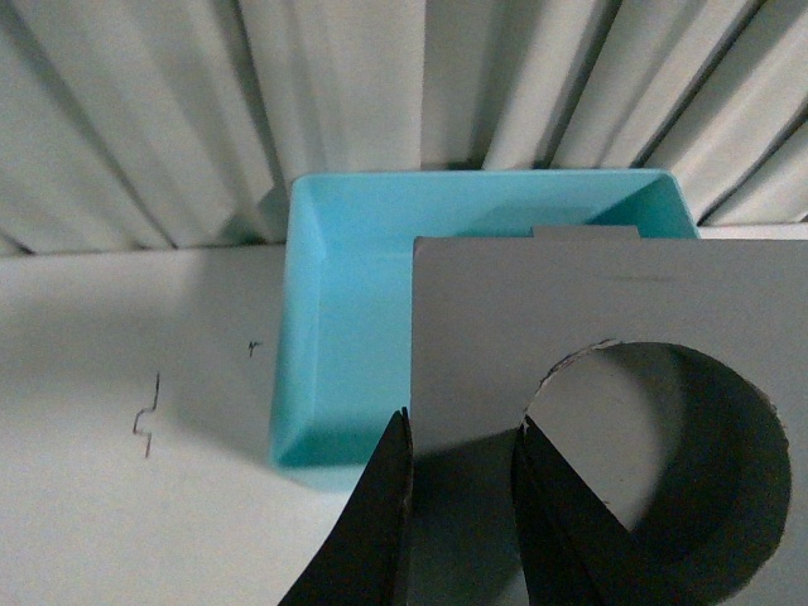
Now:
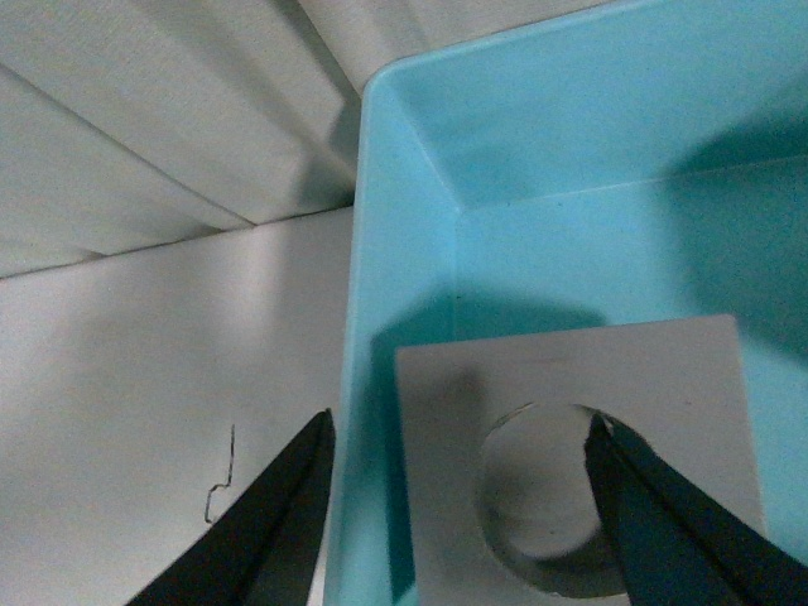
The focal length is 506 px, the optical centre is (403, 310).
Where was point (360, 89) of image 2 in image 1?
[290, 181]
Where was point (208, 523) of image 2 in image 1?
[136, 435]
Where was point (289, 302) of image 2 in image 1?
[205, 298]
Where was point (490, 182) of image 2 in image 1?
[343, 242]
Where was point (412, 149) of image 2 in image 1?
[309, 215]
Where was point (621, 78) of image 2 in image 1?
[411, 202]
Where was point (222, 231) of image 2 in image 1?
[149, 249]
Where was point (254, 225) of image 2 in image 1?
[175, 248]
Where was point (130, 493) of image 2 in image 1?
[63, 420]
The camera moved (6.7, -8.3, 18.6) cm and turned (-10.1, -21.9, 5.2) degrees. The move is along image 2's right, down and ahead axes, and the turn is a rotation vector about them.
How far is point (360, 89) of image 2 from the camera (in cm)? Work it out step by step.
Same point in image 1: (290, 181)
Lens distortion: small
With the camera's turn undone = (290, 181) rotated by (10.1, 21.9, -5.2) degrees = (469, 85)
Shift in x = 469 - 360 = 109 px
Pixels from centre = 469 - 403 = 66 px
Depth = (focal length * move right - pixels from centre * move ahead) / shift = (506 * 6.7 - 66 * 18.6) / 109 = (3390.2 - 1227.6) / 109 = 2162.6 / 109 = 19.8 cm
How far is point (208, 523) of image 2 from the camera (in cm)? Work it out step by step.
Same point in image 1: (136, 435)
Lens distortion: small
With the camera's turn undone = (136, 435) rotated by (10.1, 21.9, -5.2) degrees = (361, 347)
Shift in y = 347 - 523 = -176 px
Pixels from centre = 347 - 310 = 37 px
Depth = (focal length * move down - pixels from centre * move ahead) / shift = (506 * (-8.3) - 37 * 18.6) / (-176) = (-4199.8 - 688.2) / (-176) = -4888 / (-176) = 27.8 cm
